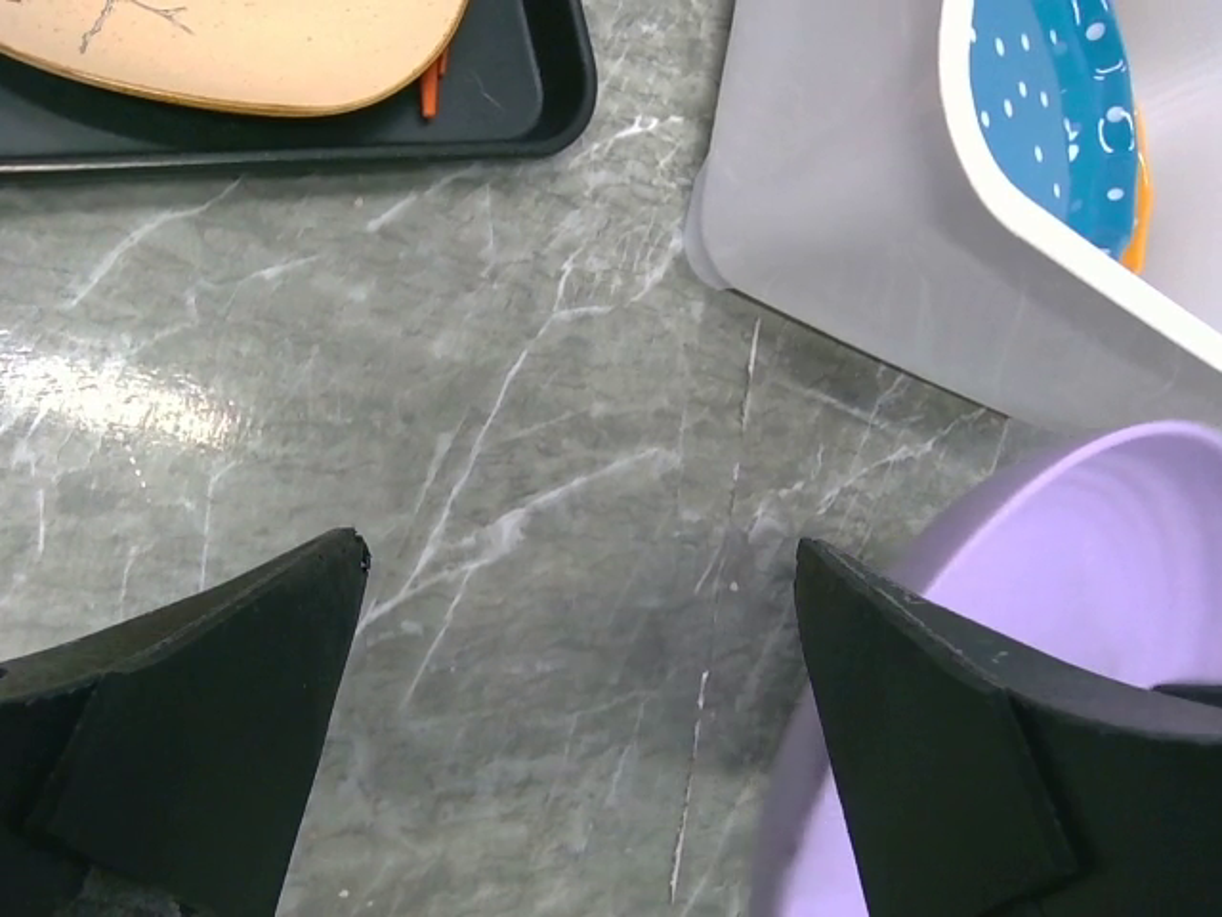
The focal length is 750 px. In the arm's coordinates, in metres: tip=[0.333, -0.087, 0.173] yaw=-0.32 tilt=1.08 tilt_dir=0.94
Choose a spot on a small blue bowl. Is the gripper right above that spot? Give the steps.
Small blue bowl: pixel (1051, 65)
Where the gripper would land: (385, 548)
Error right in the image ≈ 0.301 m
Error up in the image ≈ 0.249 m
Image right, in the arm's axes = (cos(yaw), sin(yaw)) = (cos(-0.32), sin(-0.32)) = (0.949, -0.315)
Image up, in the arm's axes = (-sin(yaw), cos(yaw)) = (0.315, 0.949)
Move = error right · image right + error up · image up = 0.301 · (0.949, -0.315) + 0.249 · (0.315, 0.949) = (0.364, 0.141) m
Target = tip + move = (0.333, -0.087) + (0.364, 0.141) = (0.697, 0.054) m
Length of the move = √(0.364² + 0.141²) = 0.390 m
Lined up (within 0.02 m)? 0.390 ≥ 0.02, so no
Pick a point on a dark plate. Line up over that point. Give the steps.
Dark plate: pixel (520, 86)
Where the gripper would land: (385, 548)
Error right in the image ≈ 0.045 m
Error up in the image ≈ 0.198 m
Image right, in the arm's axes = (cos(yaw), sin(yaw)) = (cos(-0.32), sin(-0.32)) = (0.949, -0.315)
Image up, in the arm's axes = (-sin(yaw), cos(yaw)) = (0.315, 0.949)
Move = error right · image right + error up · image up = 0.045 · (0.949, -0.315) + 0.198 · (0.315, 0.949) = (0.105, 0.174) m
Target = tip + move = (0.333, -0.087) + (0.105, 0.174) = (0.438, 0.087) m
Length of the move = √(0.105² + 0.174²) = 0.203 m
Lined up before the move (within 0.02 m)? 0.203 ≥ 0.02, so no
